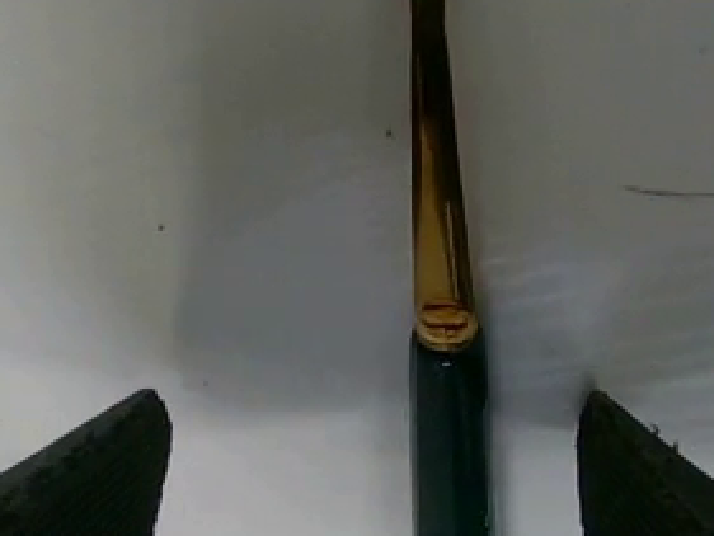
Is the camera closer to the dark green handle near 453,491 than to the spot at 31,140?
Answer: No
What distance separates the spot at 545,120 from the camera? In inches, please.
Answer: About 4.5 in
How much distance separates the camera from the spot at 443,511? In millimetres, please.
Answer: About 158 mm
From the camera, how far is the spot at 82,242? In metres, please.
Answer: About 0.141 m
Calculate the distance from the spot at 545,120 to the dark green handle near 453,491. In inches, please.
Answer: About 2.6 in
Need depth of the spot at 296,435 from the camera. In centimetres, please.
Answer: About 16.4 cm
